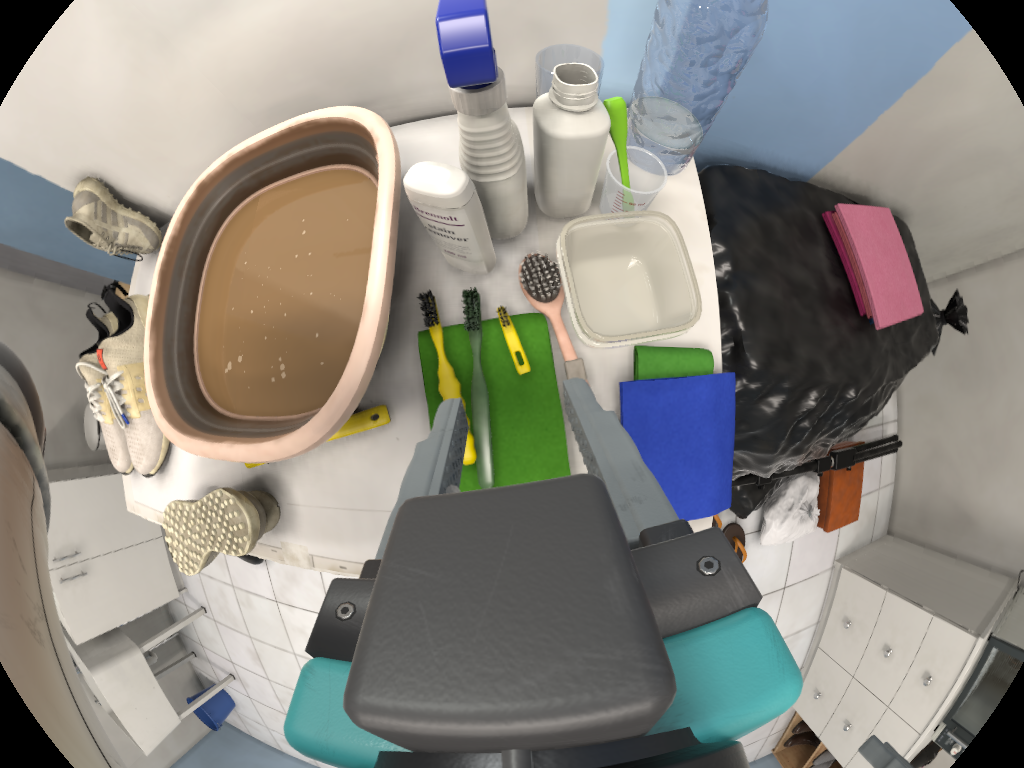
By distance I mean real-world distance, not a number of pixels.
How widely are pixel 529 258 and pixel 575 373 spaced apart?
0.120 metres

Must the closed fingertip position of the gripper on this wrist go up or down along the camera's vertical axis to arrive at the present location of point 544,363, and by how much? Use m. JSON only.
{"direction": "up", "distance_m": 0.028}

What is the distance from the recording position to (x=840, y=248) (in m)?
0.367

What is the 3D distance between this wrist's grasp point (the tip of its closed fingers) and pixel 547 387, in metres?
0.150

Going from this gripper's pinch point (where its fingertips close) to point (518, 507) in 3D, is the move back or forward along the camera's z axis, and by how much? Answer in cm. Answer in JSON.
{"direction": "back", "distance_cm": 12.4}

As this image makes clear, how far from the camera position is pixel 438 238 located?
268mm

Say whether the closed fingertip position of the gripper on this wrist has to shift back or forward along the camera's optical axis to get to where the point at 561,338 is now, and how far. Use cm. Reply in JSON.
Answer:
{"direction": "forward", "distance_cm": 15.1}

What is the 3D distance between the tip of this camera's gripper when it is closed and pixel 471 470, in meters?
0.169

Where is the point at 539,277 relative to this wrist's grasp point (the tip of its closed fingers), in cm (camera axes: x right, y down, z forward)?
(2.4, -10.9, 14.7)

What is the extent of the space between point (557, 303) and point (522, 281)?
0.128ft

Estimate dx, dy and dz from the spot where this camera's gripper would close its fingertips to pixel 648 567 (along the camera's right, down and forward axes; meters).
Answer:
(0.023, 0.023, -0.115)

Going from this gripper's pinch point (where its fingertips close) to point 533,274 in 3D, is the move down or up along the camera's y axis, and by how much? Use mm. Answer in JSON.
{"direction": "up", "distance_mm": 113}

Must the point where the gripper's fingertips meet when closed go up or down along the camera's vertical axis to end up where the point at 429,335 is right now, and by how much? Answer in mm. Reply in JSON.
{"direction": "up", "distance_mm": 55}

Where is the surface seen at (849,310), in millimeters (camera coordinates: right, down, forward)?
(564, -123, 384)

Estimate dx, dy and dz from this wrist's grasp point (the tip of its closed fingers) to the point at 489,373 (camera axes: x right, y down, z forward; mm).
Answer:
(-22, -19, 153)

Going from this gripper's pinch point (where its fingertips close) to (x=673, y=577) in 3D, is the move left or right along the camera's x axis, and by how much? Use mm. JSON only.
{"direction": "right", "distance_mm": 27}

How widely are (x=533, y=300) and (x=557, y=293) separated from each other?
0.024 meters

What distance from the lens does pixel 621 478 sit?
91mm

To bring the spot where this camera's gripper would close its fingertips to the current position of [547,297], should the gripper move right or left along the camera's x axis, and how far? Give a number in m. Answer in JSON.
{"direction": "right", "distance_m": 0.032}

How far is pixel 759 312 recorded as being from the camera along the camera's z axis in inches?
15.50
